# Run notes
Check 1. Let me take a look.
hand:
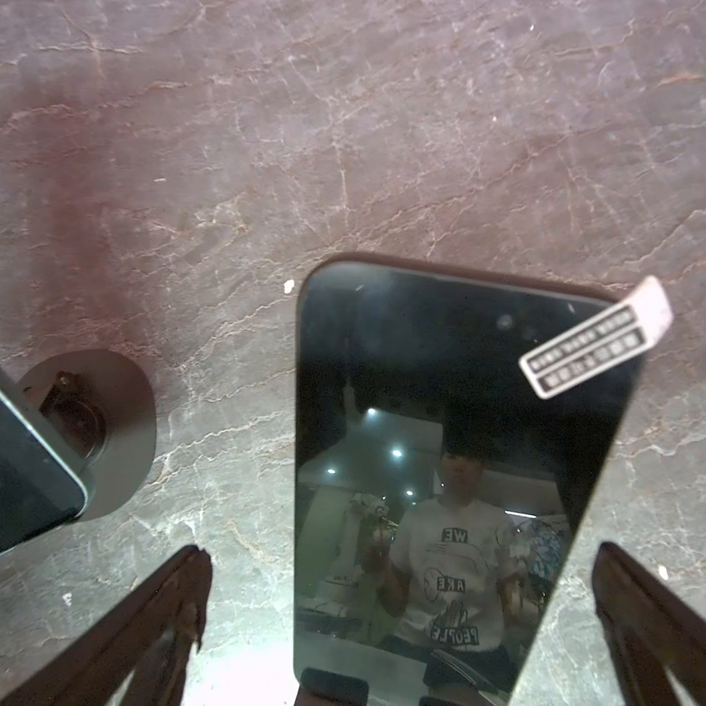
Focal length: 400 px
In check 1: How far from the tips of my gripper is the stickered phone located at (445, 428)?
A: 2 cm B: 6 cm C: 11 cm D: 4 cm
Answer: D
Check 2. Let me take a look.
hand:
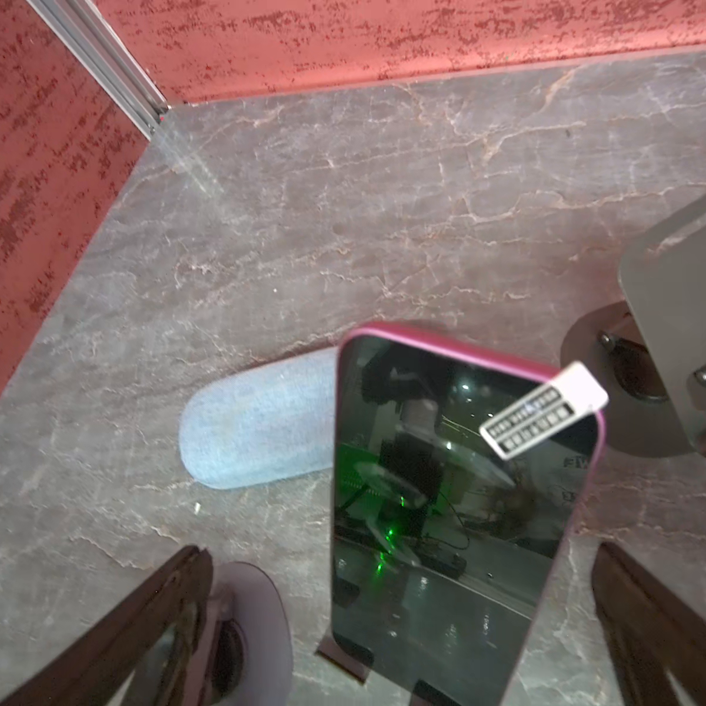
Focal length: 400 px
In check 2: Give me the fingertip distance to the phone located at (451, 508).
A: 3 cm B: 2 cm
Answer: A
